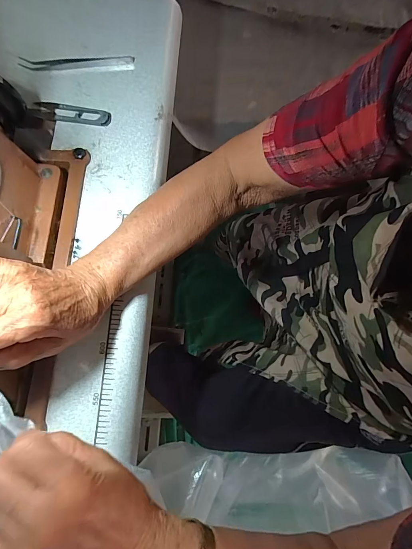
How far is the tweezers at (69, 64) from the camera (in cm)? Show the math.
Edge pixels: (18, 64), (134, 63)
Real span parallel to the image plane ≈ 15.3 cm
Apparent span = √((134 − 18)² + (64 − 63)²) = 116 px
Focal length ≈ 310 px
Distance from the camera = focal length × real span ÷ apparent span = 310 × 15.3 ÷ 116 = 40.9 cm
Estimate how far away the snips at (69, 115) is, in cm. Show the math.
Edge pixels: (27, 109), (111, 119)
Real span parallel to the image plane ≈ 10.7 cm
Apparent span = √((111 − 27)² + (119 − 109)²) = 85 px
Distance from the camera = focal length × real span ÷ apparent span = 310 × 10.7 ÷ 85 = 39.0 cm
